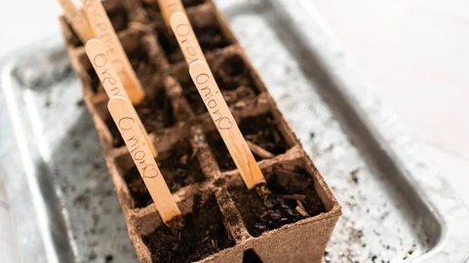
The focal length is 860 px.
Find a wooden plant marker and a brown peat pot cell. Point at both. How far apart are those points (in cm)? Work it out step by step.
Wooden plant marker: pixel (225, 124), depth ≈ 49.6 cm
Brown peat pot cell: pixel (278, 201), depth ≈ 51.8 cm
Difference across the image ≈ 5.4 cm
Depth difference = 51.8 − 49.6 = 2.2 cm
Distance = √(difference across the image² + depth difference²) = √(5.4² + 2.2²) = 5.8 cm
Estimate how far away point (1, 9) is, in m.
0.747
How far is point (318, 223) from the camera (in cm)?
50.1
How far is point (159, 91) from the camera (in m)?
0.587
